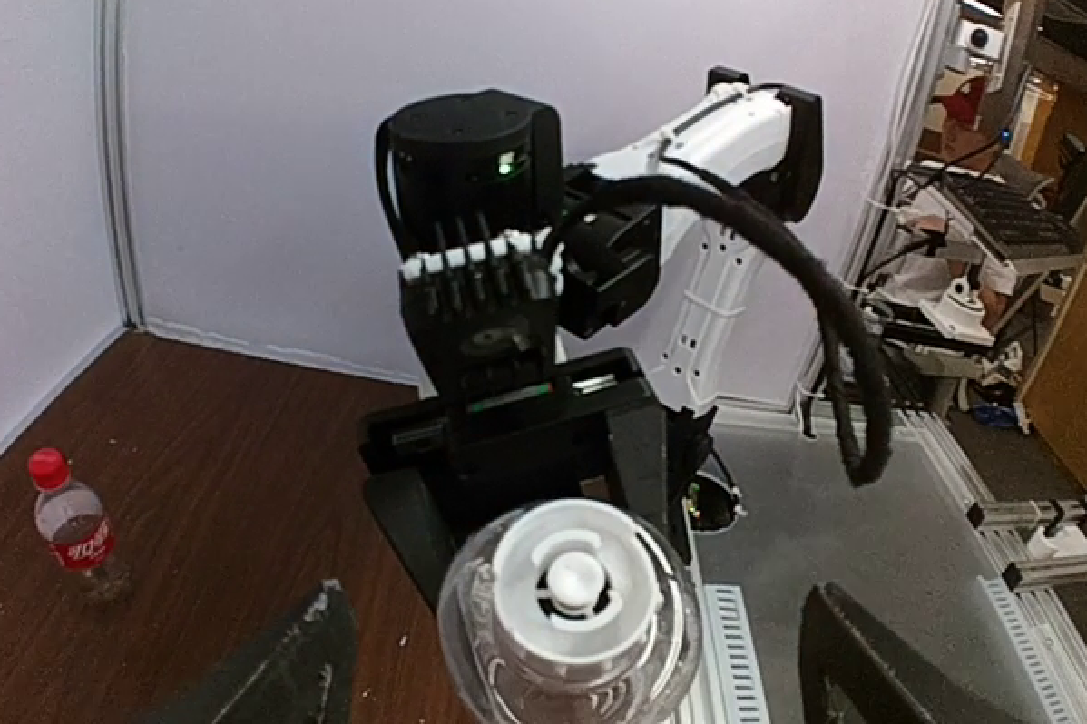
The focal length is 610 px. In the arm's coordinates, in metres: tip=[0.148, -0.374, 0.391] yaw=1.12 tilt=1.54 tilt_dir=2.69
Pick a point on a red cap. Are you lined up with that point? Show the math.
Red cap: at (49, 470)
Spot straight below the gripper: (577, 623)
Offset right in the picture ≈ -0.356 m
Offset up in the picture ≈ 0.171 m
Picture right, in the arm's axes = (cos(yaw), sin(yaw)) = (cos(1.12), sin(1.12)) = (0.436, 0.900)
Picture up, in the arm's axes = (-sin(yaw), cos(yaw)) = (-0.900, 0.436)
Move = offset right × picture right + offset up × picture up = -0.356 × (0.436, 0.900) + 0.171 × (-0.900, 0.436) = (-0.309, -0.246) m
New position = tip + move = (0.148, -0.374) + (-0.309, -0.246) = (-0.161, -0.620) m
Distance to move = √((-0.309)² + (-0.246)²) = 0.395 m
Lined up (within 0.02 m)? 0.395 ≥ 0.02, so no
